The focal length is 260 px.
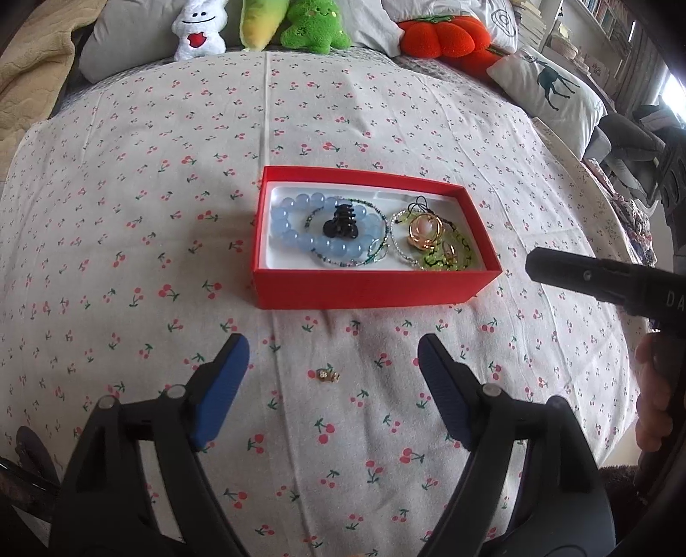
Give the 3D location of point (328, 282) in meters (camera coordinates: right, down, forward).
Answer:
(-0.002, 0.007, 0.157)

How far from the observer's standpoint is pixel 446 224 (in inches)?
8.21

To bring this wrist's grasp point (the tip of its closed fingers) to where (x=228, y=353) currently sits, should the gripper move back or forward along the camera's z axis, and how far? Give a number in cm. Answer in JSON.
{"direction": "back", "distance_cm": 4.0}

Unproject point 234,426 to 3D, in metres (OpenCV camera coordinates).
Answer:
(-0.062, 0.100, 0.140)

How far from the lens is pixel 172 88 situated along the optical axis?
0.882ft

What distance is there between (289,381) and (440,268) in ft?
0.438

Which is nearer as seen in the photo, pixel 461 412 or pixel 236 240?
pixel 461 412

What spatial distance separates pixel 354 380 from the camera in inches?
6.84

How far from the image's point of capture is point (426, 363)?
9.6 cm

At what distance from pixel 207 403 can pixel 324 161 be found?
9.83 inches

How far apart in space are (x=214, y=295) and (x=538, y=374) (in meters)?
0.298

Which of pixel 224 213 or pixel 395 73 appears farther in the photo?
pixel 395 73

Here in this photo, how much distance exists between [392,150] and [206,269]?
24.0 centimetres

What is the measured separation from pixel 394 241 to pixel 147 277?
0.633ft

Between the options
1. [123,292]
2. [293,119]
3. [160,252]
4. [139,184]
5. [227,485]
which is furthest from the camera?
[293,119]

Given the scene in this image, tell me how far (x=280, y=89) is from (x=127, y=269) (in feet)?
0.998

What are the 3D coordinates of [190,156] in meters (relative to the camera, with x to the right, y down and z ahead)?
(-0.152, -0.123, 0.237)

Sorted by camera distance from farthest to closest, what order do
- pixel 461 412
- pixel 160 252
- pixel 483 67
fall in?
1. pixel 483 67
2. pixel 160 252
3. pixel 461 412

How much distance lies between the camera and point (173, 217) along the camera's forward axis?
20.2cm

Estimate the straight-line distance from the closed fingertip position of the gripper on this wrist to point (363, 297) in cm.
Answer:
5.7

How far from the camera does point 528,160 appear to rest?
382 mm

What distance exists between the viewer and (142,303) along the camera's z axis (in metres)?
0.161

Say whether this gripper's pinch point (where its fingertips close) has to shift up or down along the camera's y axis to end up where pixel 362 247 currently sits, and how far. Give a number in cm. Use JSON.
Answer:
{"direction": "up", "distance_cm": 5.0}

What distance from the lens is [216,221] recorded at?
20.6 centimetres

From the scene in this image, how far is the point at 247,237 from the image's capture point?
20.9 centimetres

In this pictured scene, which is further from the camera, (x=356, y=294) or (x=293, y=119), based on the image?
(x=293, y=119)

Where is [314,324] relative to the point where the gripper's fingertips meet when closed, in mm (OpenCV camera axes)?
(-12, 4, 56)
